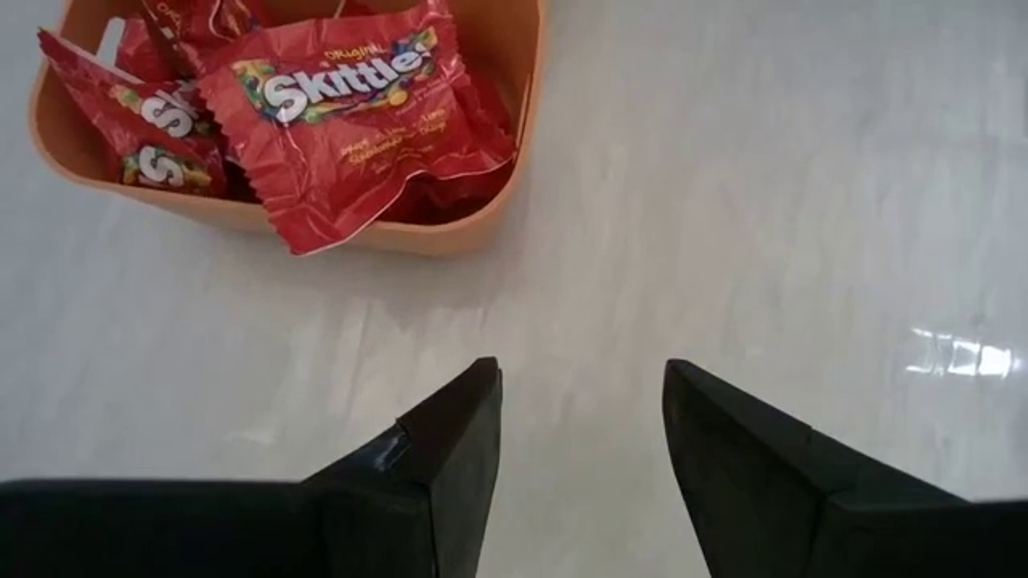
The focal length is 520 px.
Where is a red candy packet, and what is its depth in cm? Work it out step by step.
Pixel: (137, 58)
Opposite edges: (119, 68), (156, 46)
Span in the image = √((156 - 119)² + (68 - 46)²) = 43 px
Physical span ≈ 1.4 cm
Distance = focal length · physical span / span in the image = 520 · 1.4 / 43 = 16.9 cm
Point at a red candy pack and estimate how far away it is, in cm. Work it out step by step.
Pixel: (341, 95)
Opposite edges: (241, 166), (460, 58)
Span in the image = √((460 - 241)² + (166 - 58)²) = 244 px
Physical span ≈ 7.4 cm
Distance = focal length · physical span / span in the image = 520 · 7.4 / 244 = 15.8 cm
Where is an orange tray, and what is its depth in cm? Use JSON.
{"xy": [66, 137], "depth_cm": 16.2}
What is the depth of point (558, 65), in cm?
23.6
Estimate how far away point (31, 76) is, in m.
0.229
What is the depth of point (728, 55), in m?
0.239
